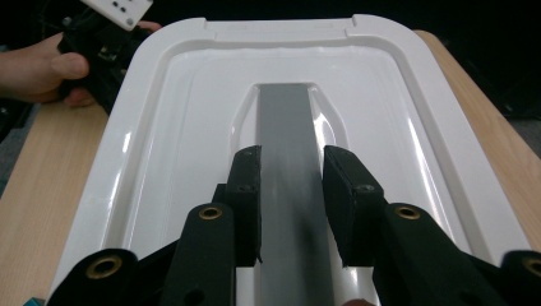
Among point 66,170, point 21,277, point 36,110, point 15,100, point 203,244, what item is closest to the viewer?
point 203,244

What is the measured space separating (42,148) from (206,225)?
13.43 inches

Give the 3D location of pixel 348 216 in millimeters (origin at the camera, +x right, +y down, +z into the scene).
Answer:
(22, 17, 76)

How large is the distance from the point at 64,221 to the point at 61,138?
107mm

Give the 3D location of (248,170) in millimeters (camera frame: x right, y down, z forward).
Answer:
(-7, 5, 85)

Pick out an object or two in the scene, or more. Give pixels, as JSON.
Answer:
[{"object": "lid", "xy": [158, 115]}, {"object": "grey handle", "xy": [287, 128]}]

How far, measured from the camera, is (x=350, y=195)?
0.244 feet

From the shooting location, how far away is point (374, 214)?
0.074 metres

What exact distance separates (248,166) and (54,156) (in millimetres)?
316

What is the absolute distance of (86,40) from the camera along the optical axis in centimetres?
26.9

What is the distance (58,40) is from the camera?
0.283 meters

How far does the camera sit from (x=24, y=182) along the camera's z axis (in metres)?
0.283

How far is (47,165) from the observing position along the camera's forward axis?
11.66 inches

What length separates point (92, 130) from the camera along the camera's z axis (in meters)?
0.324

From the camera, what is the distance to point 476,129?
1.171 ft

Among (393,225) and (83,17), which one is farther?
(83,17)

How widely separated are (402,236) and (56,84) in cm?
36.6

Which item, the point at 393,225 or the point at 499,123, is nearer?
the point at 393,225
